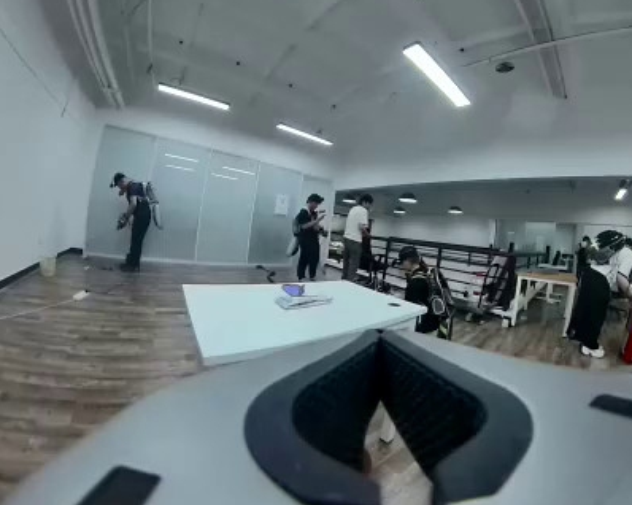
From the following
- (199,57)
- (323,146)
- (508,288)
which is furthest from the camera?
(323,146)

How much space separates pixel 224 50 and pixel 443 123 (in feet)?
12.93

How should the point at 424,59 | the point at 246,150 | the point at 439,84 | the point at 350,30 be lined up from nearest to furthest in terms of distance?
the point at 424,59 → the point at 439,84 → the point at 350,30 → the point at 246,150

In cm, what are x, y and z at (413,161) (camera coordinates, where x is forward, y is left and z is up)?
(389.6, -174.6, 167.0)

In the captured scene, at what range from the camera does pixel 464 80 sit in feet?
8.09

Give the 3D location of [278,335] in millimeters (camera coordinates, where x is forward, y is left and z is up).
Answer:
(674, 107, -231)

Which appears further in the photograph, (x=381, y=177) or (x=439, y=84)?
(x=381, y=177)

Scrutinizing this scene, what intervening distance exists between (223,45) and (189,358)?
4.21 metres

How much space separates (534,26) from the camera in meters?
1.11

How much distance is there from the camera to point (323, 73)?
3446 millimetres

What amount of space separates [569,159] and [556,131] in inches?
18.27

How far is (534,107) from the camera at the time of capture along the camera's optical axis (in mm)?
2094

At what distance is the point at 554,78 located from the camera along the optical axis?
1573 millimetres

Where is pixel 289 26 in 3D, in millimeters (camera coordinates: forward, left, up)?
(2460, 537, 2995)

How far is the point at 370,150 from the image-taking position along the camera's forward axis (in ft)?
15.78

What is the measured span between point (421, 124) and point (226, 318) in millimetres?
4473

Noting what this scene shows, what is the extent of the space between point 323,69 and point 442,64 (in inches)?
93.47

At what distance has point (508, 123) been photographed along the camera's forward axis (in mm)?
2441

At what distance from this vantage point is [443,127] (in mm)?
3336

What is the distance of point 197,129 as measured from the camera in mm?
4372

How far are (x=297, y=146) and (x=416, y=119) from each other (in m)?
2.87

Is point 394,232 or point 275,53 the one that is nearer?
point 275,53

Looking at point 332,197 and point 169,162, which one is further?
point 332,197
